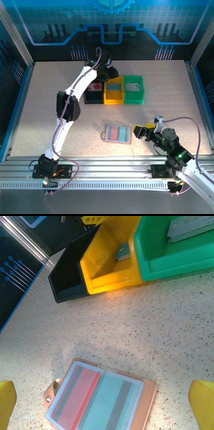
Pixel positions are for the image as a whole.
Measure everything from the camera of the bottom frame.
<question>left/right distance from the fingertips to the red credit card at (75,393)
1) right by 0.036 m 2) left by 0.036 m</question>
<answer>2</answer>
<question>What's the remaining forward stroke to the red credit card at (75,393)?
1) 0.039 m 2) 0.113 m 3) 0.079 m 4) 0.056 m</question>
<answer>2</answer>
